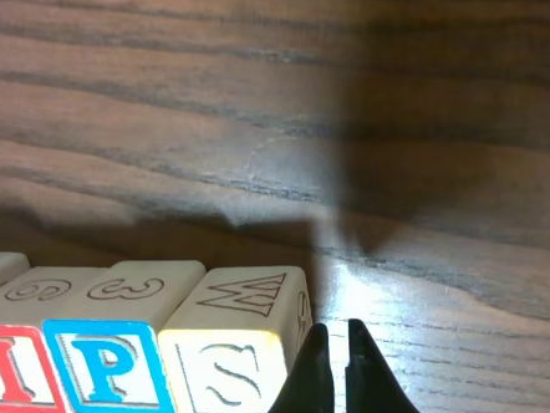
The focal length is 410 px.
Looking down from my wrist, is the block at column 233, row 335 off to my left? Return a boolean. true
